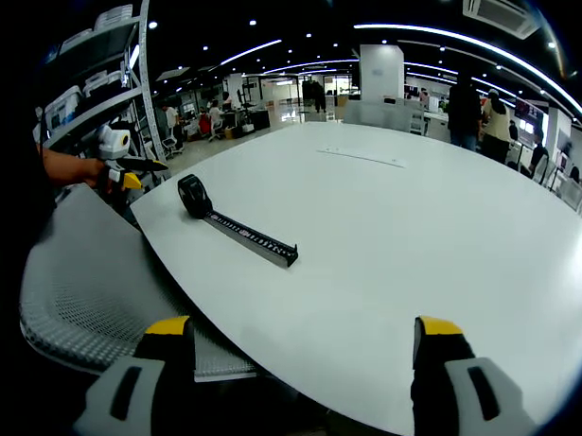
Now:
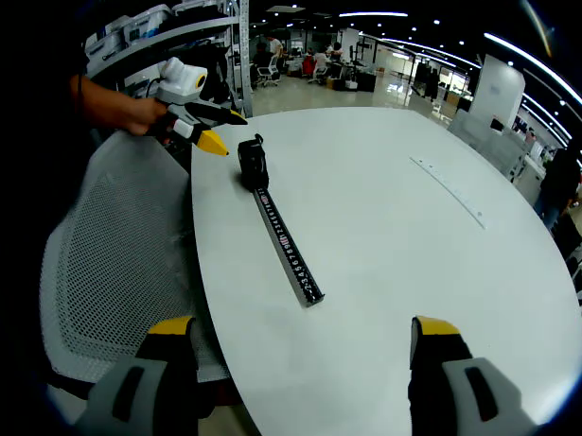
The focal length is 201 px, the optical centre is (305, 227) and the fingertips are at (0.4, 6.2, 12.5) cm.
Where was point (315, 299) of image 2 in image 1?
[291, 254]
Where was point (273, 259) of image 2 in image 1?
[240, 250]
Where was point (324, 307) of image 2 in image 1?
[302, 260]
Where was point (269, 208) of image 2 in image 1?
[221, 220]
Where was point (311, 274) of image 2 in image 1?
[279, 241]
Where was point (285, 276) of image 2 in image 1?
[257, 255]
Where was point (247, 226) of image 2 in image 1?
[207, 241]
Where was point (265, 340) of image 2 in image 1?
[265, 307]
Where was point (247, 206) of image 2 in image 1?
[201, 229]
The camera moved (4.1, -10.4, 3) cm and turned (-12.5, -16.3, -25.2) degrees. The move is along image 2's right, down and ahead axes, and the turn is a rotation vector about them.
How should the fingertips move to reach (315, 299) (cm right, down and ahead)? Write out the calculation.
Match in image 1: (291, 254)
Lens distortion: small
Without the rotation = (291, 254) rotated by (12.5, 16.3, 25.2) degrees = (346, 215)
Disparity in y = 215 − 299 = -84 px
Pixels from centre = 215 − 227 = -12 px
Depth = (focal length × move down − pixels from centre × move ahead) / disparity = (201 × (-10.4) − (-12) × 3) / (-84) = (-2090.4 − (-36)) / (-84) = -2054.4 / (-84) = 24.5 cm
Right of the camera ≈ 1.2 cm
Down from the camera ≈ 9.2 cm
Offset = (right, down, depth) − fingertips = (1.2, 9.2, 24.5) − (0.4, 6.2, 12.5) = (0.8, 3.0, 12.0) cm
Is that point where the fingertips would close? no
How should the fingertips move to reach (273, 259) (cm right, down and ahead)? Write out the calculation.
Match in image 1: (240, 250)
Lens distortion: small
Without the rotation = (240, 250) rotated by (12.5, 16.3, 25.2) degrees = (303, 190)
Disparity in y = 190 − 259 = -69 px
Pixels from centre = 190 − 227 = -37 px
Depth = (focal length × move down − pixels from centre × move ahead) / disparity = (201 × (-10.4) − (-37) × 3) / (-69) = (-2090.4 − (-111)) / (-69) = -1979.4 / (-69) = 28.7 cm
Right of the camera ≈ -4.7 cm
Down from the camera ≈ 4.7 cm
Offset = (right, down, depth) − fingertips = (-4.7, 4.7, 28.7) − (0.4, 6.2, 12.5) = (-5.1, -1.5, 16.2) cm
Is that point where the fingertips would close? no
